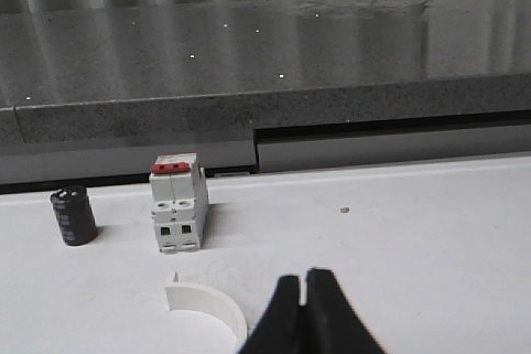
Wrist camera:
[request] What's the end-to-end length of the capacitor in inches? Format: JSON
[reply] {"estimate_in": 2.1}
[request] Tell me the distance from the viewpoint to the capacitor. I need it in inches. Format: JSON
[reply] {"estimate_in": 18.9}
